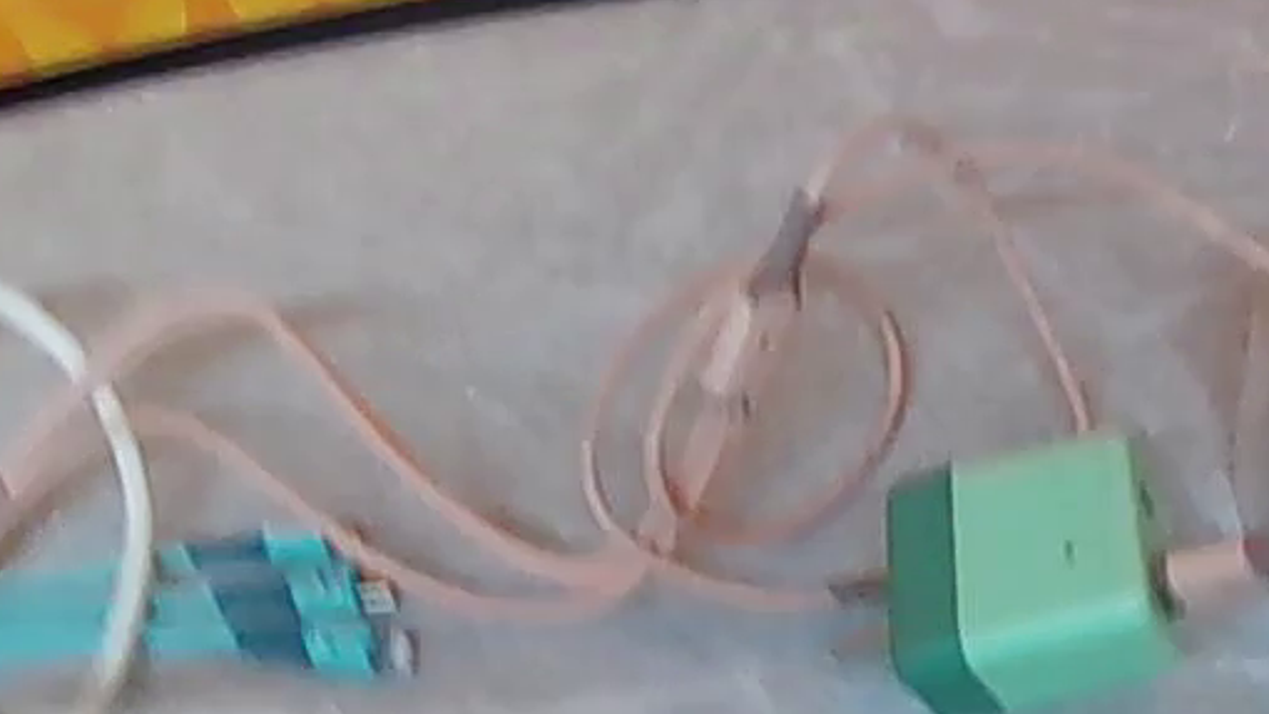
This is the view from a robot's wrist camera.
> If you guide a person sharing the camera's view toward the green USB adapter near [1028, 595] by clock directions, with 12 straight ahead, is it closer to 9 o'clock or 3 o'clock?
3 o'clock
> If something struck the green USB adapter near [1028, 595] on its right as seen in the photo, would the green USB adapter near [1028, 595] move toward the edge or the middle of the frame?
the middle
